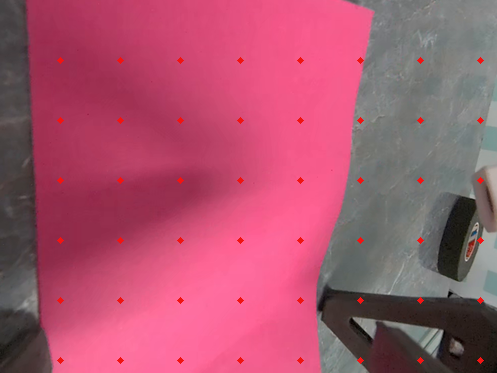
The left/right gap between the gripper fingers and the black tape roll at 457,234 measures 26.7 centimeters right.
